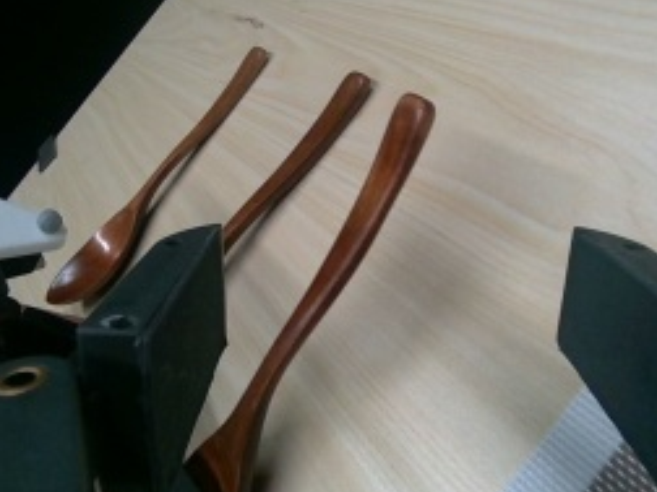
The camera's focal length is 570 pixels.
the surface at column 306, row 311 depth estimate (m) = 0.17
the surface at column 241, row 58 distance to camera (m) = 0.35
which farther the surface at column 428, row 29 or the surface at column 488, row 128 = surface at column 428, row 29
the surface at column 306, row 311 ↔ the surface at column 241, row 58 distance (m) = 0.23
